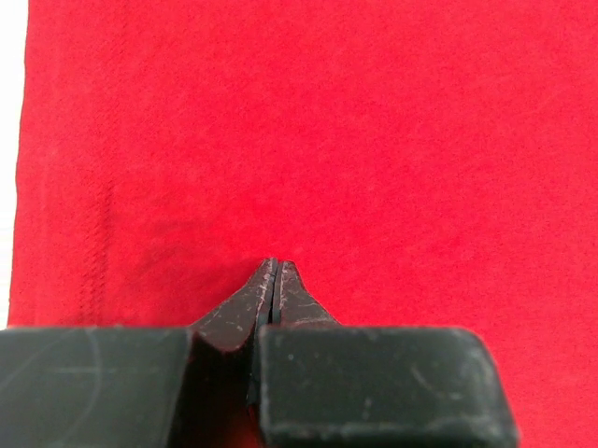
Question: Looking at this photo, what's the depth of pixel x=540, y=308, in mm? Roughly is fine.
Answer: 166 millimetres

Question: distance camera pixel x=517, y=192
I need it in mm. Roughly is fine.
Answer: 162 millimetres

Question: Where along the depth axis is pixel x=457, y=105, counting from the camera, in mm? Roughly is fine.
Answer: 159 millimetres

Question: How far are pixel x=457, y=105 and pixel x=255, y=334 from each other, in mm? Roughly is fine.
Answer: 137 millimetres

